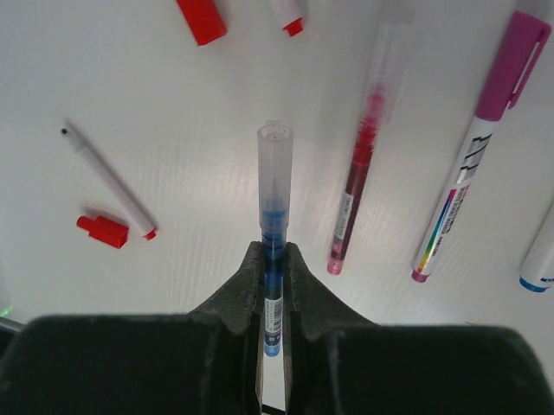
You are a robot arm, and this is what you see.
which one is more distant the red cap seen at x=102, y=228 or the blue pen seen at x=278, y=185 The red cap.
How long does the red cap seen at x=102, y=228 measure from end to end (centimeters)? About 3.6cm.
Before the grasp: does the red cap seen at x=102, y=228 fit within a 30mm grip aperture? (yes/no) Yes.
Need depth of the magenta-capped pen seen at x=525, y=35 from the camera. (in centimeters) About 13.1cm.
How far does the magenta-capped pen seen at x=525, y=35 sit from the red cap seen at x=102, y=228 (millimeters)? About 256mm.
